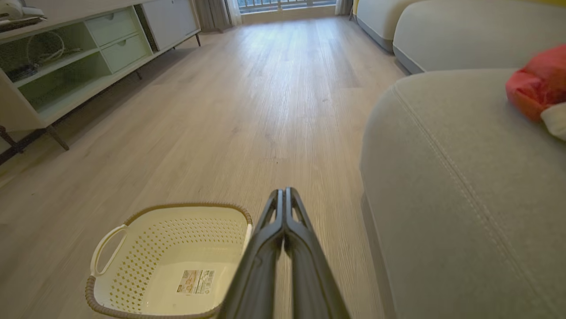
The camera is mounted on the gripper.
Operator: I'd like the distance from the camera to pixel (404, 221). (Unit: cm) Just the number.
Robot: 31.2
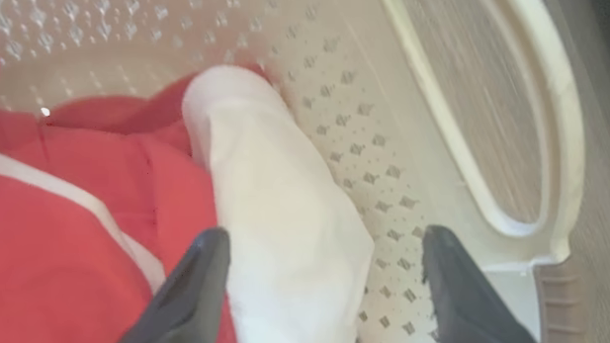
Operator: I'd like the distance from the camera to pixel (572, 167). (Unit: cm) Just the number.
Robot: 11.7
